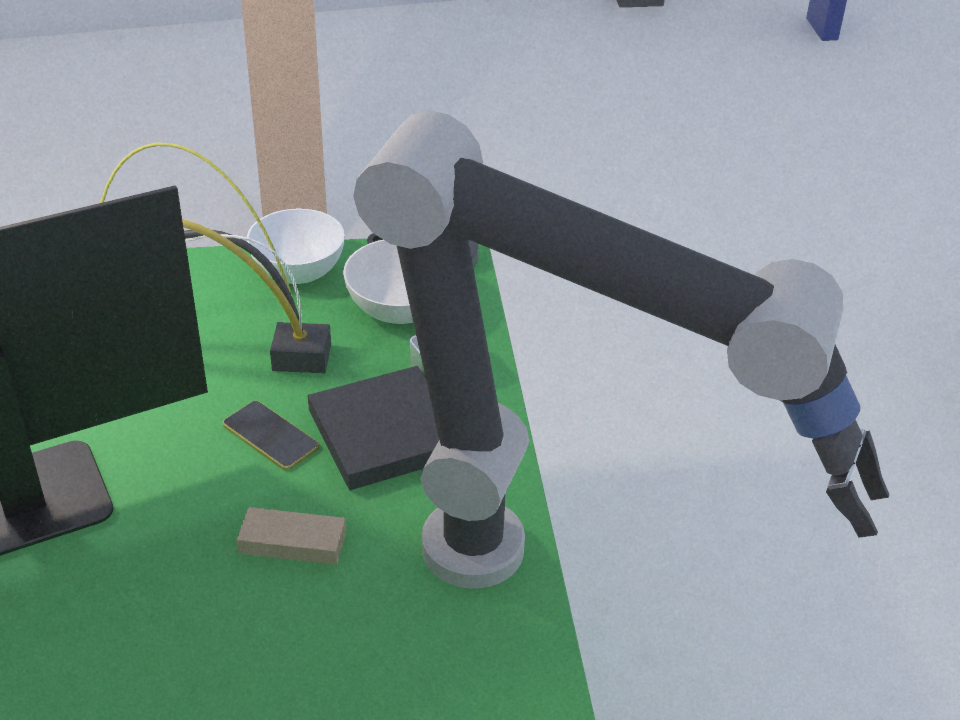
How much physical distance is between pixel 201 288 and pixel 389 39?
2.465m

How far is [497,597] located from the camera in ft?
5.603

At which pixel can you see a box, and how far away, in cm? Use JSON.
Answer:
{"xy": [377, 426], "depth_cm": 190.0}

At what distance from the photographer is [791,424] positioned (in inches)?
119.83

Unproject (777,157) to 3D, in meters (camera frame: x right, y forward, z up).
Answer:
(0.895, 3.936, 0.609)

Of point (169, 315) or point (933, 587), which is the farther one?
point (933, 587)

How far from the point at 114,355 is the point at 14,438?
0.166 m

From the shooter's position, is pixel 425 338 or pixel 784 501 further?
pixel 784 501

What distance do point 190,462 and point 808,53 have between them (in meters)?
3.220

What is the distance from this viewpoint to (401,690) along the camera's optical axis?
1595mm

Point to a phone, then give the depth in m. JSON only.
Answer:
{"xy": [271, 435], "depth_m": 1.915}

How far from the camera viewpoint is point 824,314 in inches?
53.57

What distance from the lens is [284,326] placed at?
2.050 metres

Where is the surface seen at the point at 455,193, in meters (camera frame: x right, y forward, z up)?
(-0.026, 1.372, 0.175)

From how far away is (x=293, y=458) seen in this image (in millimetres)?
1880

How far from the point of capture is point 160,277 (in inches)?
66.51

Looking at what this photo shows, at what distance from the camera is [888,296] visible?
11.239 ft

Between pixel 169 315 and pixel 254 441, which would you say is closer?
pixel 169 315

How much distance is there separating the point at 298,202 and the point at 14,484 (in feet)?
5.741
